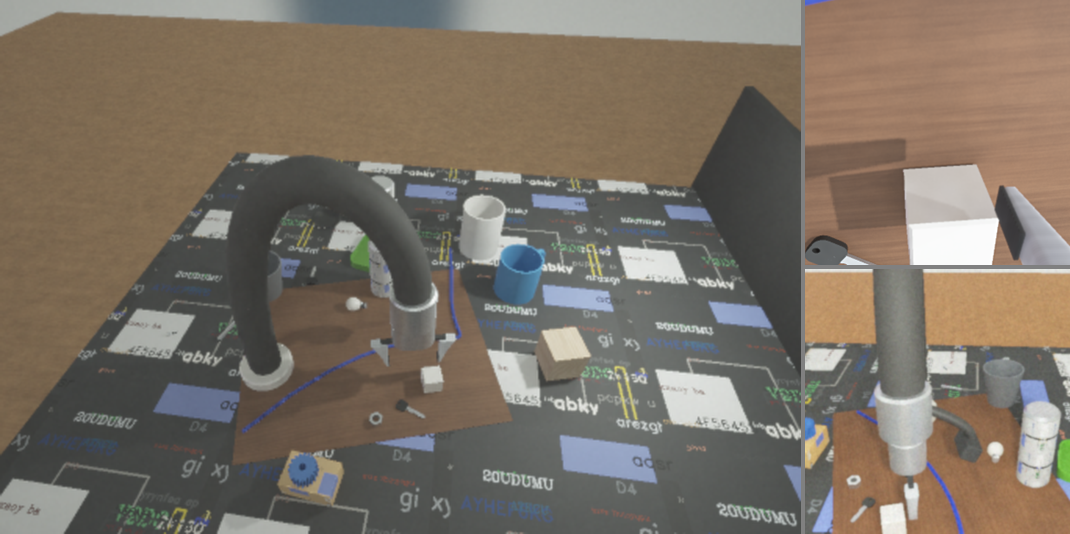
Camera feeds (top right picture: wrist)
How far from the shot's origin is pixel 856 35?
0.101 meters

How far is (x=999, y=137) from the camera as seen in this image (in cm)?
13.5

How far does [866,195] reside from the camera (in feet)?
0.466

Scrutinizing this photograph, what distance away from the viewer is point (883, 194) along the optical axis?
0.470 ft

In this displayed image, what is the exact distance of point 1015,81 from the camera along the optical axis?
12.1 cm

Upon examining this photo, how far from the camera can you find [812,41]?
100 mm

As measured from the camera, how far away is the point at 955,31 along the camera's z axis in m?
0.106

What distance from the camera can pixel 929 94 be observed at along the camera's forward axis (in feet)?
0.389

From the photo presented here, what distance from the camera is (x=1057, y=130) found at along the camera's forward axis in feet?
0.451
